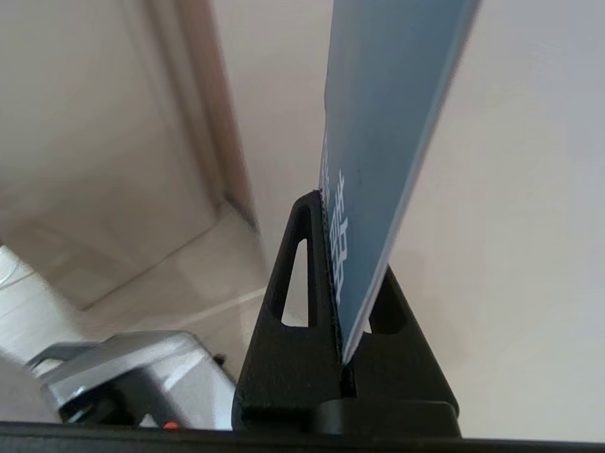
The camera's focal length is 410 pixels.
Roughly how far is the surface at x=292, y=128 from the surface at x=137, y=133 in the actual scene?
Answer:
49.2 cm
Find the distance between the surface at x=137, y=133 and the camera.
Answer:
82.1 cm
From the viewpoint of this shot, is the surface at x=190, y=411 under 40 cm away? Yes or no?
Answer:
no
